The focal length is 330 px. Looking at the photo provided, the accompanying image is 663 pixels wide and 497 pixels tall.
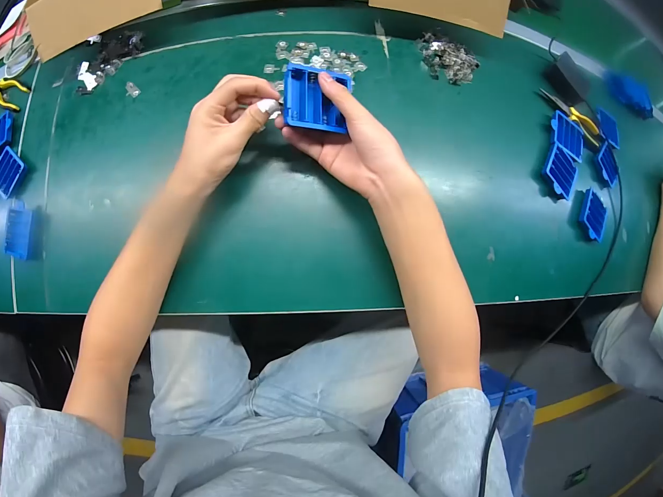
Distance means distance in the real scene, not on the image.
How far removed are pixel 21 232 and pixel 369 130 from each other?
468mm

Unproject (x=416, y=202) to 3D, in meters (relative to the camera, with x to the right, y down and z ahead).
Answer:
(0.081, -0.044, 0.302)

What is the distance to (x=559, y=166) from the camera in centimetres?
39.6

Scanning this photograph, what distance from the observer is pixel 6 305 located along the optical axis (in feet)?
0.996

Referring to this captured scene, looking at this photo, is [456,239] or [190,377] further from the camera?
[190,377]

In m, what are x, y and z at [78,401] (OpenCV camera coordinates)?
(-0.239, 0.143, 0.217)

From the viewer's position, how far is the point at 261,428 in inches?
15.94

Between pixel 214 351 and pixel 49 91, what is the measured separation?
1.682ft

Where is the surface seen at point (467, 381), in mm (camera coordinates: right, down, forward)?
(152, 137, 313)

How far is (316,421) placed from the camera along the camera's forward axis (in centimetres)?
43.7

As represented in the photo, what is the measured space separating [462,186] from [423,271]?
6.17 inches

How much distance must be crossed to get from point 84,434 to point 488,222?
495 mm

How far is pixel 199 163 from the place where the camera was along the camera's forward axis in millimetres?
278

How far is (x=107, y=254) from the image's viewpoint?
1.117 ft

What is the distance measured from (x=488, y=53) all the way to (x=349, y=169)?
1.122 feet

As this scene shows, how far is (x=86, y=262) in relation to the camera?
0.336 metres

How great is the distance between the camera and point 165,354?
16.85 inches

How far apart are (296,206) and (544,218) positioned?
362mm

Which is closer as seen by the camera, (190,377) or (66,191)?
(66,191)

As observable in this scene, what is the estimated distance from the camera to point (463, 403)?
29.1cm
